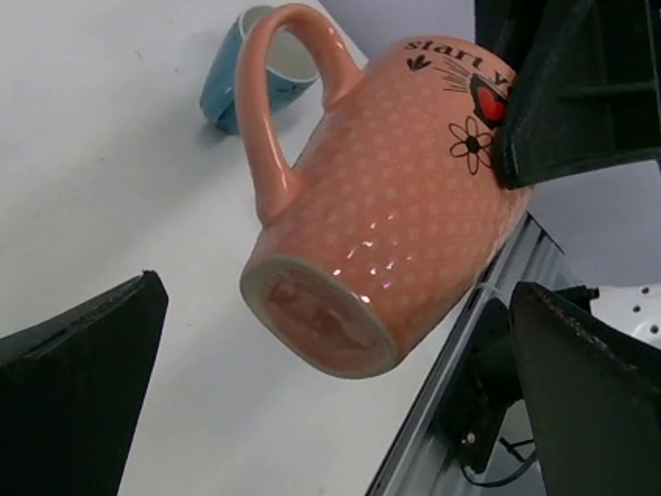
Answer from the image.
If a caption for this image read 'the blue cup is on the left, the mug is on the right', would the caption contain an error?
no

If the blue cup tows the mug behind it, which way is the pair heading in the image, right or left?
left

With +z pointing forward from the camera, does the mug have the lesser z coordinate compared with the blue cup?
yes

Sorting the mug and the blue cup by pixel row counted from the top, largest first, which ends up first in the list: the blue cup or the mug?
the mug

